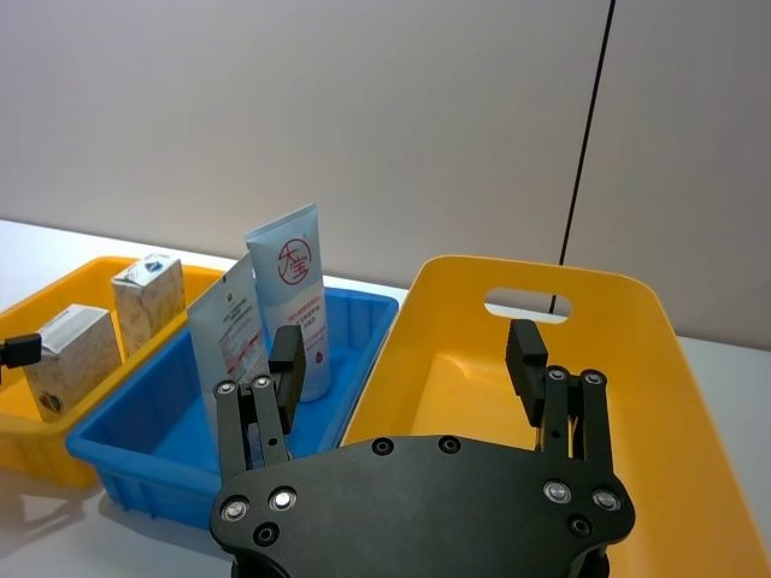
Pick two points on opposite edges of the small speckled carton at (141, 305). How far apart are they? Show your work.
Real size ≈ 6.2 cm
Edge pixels: (117, 309), (184, 298)
Size in pixels = √((184 - 117)² + (309 - 298)²) = 68 px
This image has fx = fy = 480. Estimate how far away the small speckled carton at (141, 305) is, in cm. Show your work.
Distance = focal length × real size / size in pixels = 480 × 6.2 / 68 = 43.8 cm
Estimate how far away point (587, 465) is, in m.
0.115
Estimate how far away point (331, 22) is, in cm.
46.7
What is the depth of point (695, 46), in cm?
38.7
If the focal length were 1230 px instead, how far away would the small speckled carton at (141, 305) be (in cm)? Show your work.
Distance = focal length × real size / size in pixels = 1230 × 6.2 / 68 = 112.1 cm
